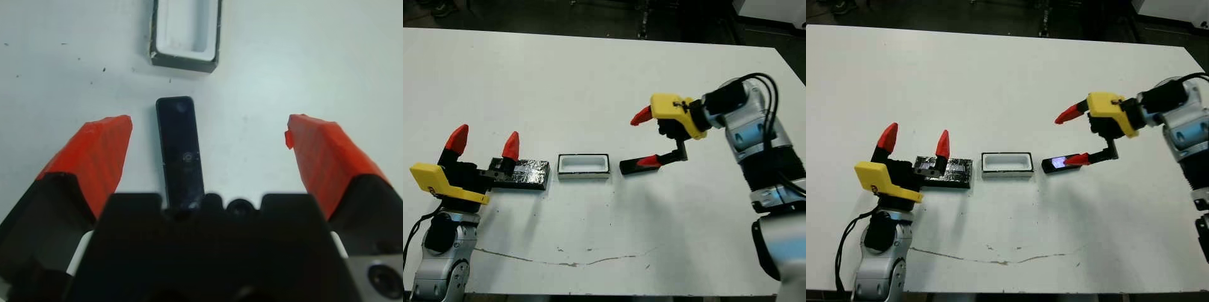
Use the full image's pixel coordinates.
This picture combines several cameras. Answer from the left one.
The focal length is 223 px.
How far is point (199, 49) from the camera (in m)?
0.176
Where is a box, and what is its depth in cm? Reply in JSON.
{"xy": [186, 7], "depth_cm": 17.5}
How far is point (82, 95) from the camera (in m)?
0.158
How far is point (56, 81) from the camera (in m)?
0.154
